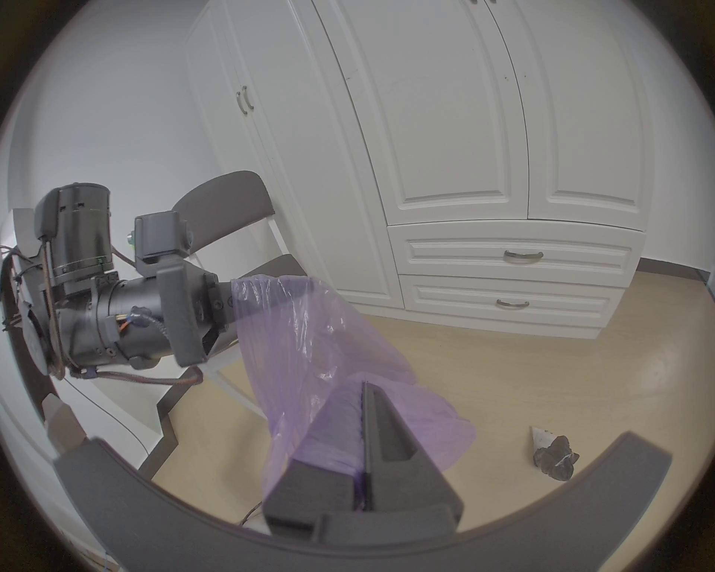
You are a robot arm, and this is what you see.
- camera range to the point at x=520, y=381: 18 in
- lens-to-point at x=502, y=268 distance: 19 in
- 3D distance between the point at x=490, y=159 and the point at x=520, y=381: 25 in
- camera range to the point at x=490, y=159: 13 in
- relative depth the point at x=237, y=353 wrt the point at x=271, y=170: -9 in
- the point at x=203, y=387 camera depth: 32 in
